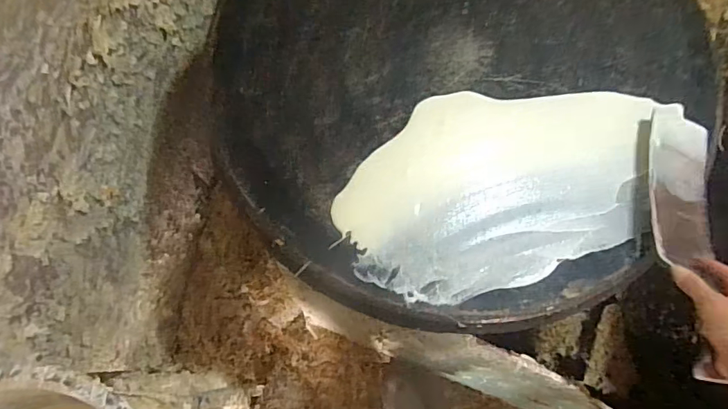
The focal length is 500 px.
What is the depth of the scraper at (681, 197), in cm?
55.9
